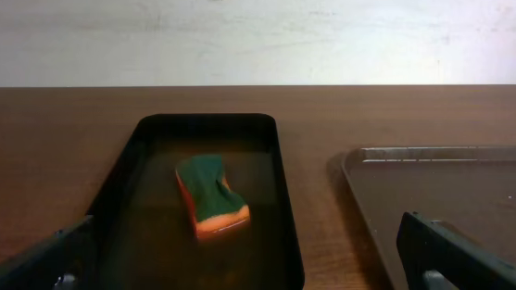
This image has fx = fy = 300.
To aim the TCP right at the black tray at <155, 258>, is that up or down in the image?
A) down
B) up
-> A) down
How far ahead of the fingertips is the black tray at <155, 258>, measured along the gripper's pointing direction?
A) 26.8 centimetres
B) 5.6 centimetres
C) 58.7 centimetres
D) 12.2 centimetres
-> D) 12.2 centimetres
Distance the end effector must still advance to draw even with the sponge at <217, 207>?
A) 30.3 centimetres
B) 16.0 centimetres
C) 57.3 centimetres
-> B) 16.0 centimetres
What lateral offset separates the sponge at <217, 207> from the gripper's fingertips?
A) left 3.4 centimetres
B) right 3.4 centimetres
-> A) left 3.4 centimetres
Do I correct left or right to get aligned with the black tray at <155, 258>?
A) left
B) right
-> A) left
